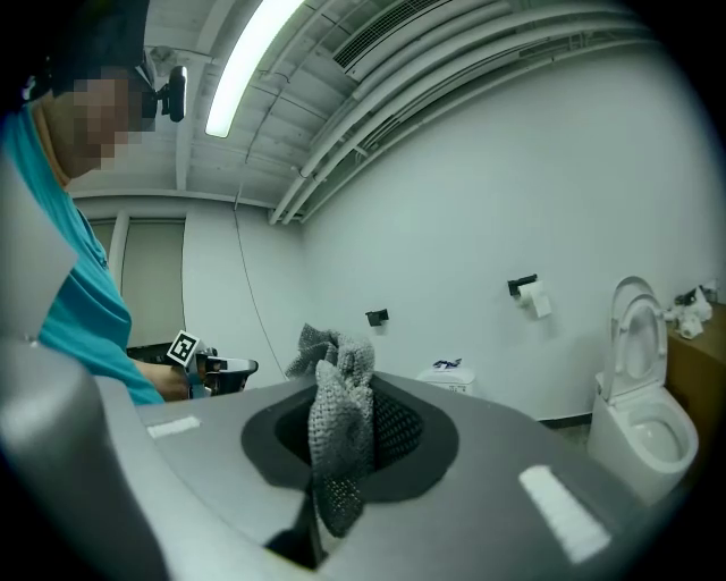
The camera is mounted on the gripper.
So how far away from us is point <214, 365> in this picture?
Somewhere near 0.26 metres.
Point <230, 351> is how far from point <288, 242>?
About 1.55 metres, straight-line.
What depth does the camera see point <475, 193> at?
The depth is 0.95 metres.
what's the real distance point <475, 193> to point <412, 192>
It's about 0.50 metres.
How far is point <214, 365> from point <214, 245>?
That's roughly 1.99 metres.
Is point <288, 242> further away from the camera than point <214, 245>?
yes
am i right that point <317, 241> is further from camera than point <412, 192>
yes
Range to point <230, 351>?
About 1.45 metres.
